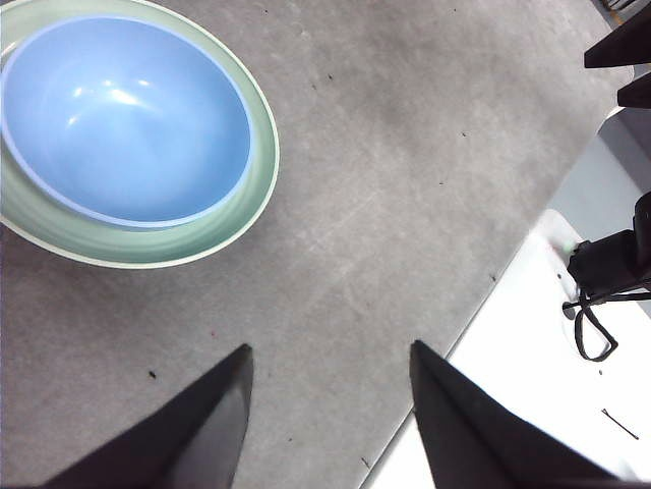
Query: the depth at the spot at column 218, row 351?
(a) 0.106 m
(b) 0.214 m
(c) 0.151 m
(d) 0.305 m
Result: (d) 0.305 m
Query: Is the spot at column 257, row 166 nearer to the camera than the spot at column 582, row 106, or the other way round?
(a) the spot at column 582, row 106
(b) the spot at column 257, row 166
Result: (b) the spot at column 257, row 166
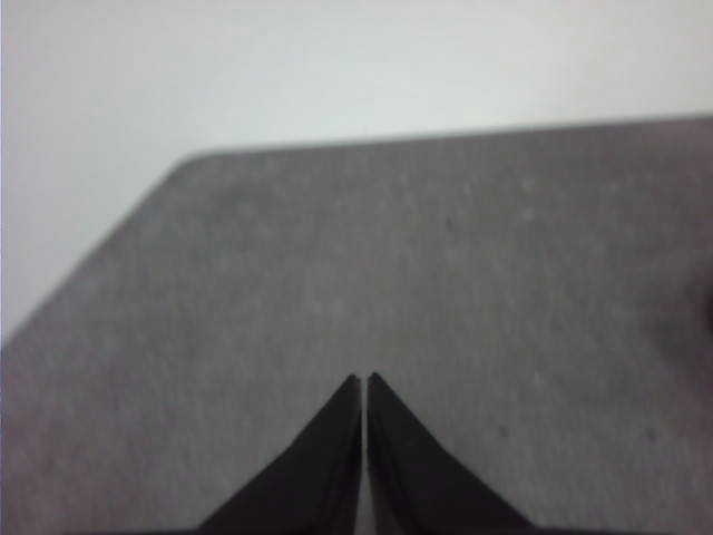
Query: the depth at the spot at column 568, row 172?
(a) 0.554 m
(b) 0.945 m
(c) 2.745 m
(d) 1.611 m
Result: (a) 0.554 m
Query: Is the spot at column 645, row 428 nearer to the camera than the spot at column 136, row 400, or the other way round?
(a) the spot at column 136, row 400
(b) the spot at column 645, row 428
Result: (b) the spot at column 645, row 428
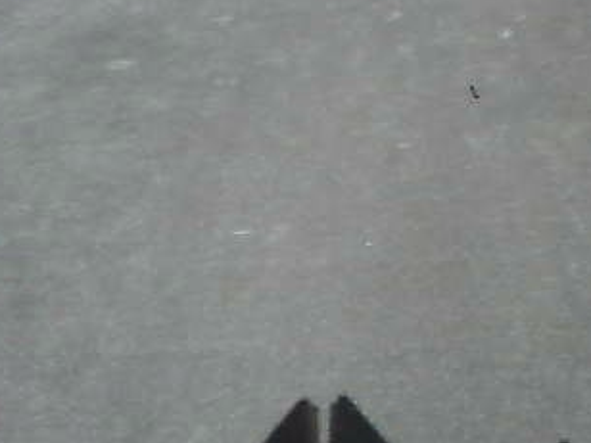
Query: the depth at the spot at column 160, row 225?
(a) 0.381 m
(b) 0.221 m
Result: (a) 0.381 m
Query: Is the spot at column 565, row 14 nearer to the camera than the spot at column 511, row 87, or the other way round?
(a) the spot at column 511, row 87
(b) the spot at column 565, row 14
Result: (a) the spot at column 511, row 87
